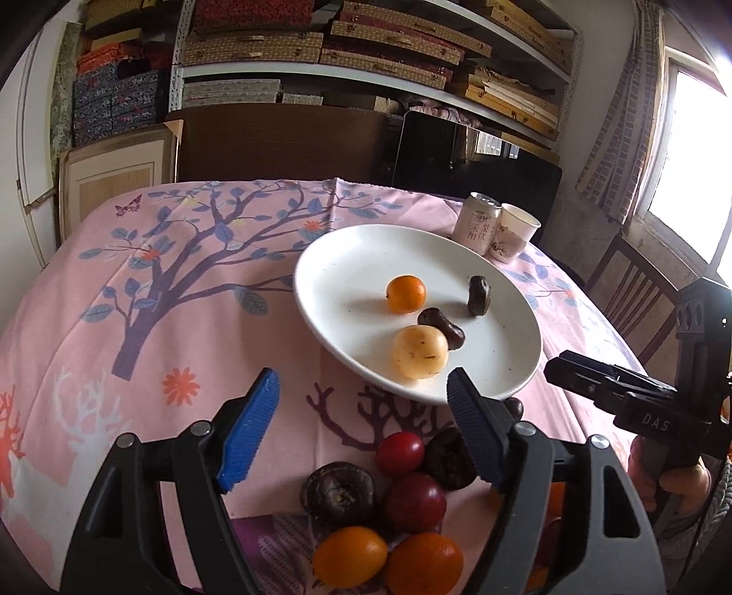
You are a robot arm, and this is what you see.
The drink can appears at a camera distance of fifteen inches.
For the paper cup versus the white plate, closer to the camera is the white plate.
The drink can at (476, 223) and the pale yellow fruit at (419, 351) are eleven inches apart.
